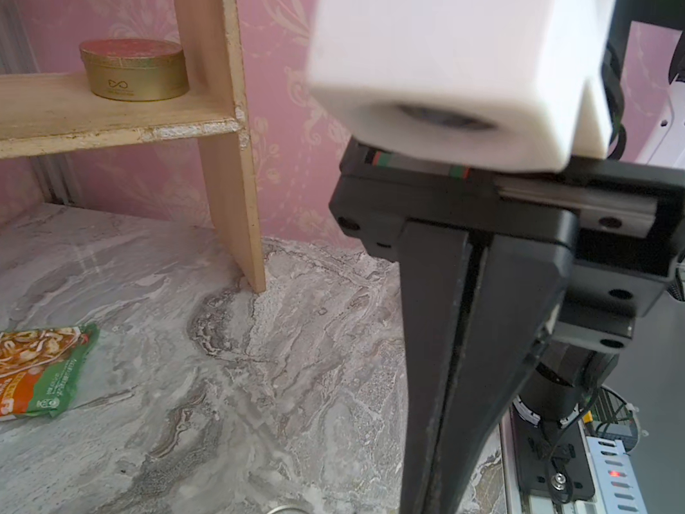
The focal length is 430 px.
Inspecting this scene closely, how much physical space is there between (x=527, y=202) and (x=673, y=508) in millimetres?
422

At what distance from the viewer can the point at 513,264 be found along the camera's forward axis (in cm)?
10.5

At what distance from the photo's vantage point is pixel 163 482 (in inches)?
15.36

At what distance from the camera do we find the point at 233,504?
37.2cm

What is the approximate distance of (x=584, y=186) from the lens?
0.361 ft

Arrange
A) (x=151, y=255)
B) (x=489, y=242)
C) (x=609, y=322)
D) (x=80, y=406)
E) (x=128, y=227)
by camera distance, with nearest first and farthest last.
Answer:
(x=489, y=242)
(x=609, y=322)
(x=80, y=406)
(x=151, y=255)
(x=128, y=227)

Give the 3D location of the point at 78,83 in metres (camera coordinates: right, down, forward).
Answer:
(-0.283, -0.174, 0.538)

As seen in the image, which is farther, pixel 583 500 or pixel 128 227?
pixel 128 227

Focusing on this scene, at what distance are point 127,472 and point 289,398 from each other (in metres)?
0.150

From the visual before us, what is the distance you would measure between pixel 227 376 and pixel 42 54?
55.0 centimetres

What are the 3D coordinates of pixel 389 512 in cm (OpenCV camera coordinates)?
(4.1, 20.8, 36.0)

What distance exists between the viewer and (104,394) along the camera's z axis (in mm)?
469

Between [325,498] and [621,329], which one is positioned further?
[325,498]

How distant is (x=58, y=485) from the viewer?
391 mm

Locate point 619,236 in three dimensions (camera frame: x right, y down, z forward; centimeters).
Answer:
(8.3, -0.6, 12.0)

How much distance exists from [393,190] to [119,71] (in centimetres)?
46.4

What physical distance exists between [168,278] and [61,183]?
0.333 m

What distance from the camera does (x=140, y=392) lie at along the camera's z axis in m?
0.469

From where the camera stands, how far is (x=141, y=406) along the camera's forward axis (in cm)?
45.7

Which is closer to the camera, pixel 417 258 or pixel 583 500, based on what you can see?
pixel 417 258

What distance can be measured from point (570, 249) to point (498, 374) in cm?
3.5

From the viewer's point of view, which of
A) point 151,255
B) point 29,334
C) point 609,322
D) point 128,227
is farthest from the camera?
point 128,227

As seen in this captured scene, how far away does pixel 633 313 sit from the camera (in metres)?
0.131
